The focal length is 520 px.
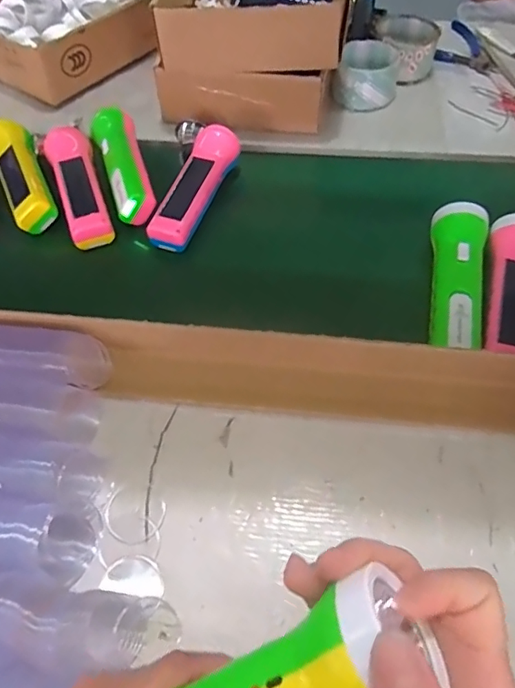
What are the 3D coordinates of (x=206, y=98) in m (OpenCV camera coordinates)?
(-0.063, -0.300, 0.637)

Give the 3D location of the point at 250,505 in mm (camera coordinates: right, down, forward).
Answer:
(-5, 125, 402)

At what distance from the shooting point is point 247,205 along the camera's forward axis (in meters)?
0.606

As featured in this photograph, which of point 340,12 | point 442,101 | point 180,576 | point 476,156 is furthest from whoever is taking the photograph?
point 442,101

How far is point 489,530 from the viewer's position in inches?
15.06

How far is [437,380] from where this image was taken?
41.9 centimetres

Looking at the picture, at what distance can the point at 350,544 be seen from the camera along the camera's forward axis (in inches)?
8.64

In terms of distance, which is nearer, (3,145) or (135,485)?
(135,485)

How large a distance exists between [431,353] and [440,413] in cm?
5.0

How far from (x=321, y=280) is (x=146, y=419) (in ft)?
0.850

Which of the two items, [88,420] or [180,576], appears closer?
[180,576]

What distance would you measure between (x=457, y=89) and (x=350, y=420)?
1.634 feet

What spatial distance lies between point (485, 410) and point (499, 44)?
1.902 feet

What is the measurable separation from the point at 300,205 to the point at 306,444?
304 mm

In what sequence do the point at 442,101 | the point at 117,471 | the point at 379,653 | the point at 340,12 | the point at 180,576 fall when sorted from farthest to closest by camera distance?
the point at 442,101, the point at 340,12, the point at 117,471, the point at 180,576, the point at 379,653

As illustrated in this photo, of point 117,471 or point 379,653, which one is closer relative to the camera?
point 379,653

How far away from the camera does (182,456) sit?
42.4 cm

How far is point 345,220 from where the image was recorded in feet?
1.936

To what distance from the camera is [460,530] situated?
383 mm

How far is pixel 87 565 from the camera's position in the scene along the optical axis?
38.1 centimetres

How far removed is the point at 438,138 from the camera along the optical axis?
2.059 ft

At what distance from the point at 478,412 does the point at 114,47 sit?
652 mm

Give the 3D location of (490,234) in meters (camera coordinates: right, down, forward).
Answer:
(0.225, -0.106, 0.501)
